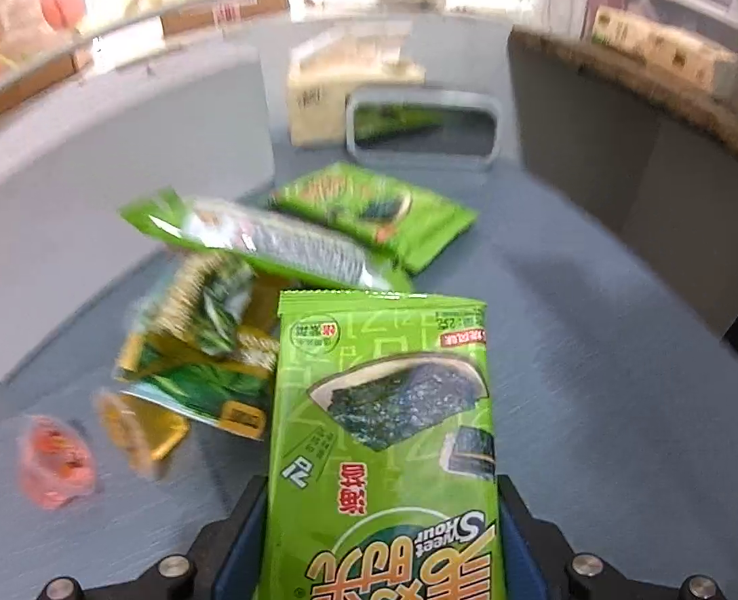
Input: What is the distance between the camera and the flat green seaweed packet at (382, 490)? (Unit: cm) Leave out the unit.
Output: 9.8
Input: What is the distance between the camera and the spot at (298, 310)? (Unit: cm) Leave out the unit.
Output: 12.8
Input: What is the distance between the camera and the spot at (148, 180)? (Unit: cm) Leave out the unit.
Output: 26.1
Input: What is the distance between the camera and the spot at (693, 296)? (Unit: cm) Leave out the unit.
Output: 101.4
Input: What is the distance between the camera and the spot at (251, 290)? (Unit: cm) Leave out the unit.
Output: 19.8
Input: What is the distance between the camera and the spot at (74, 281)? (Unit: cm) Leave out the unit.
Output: 24.1
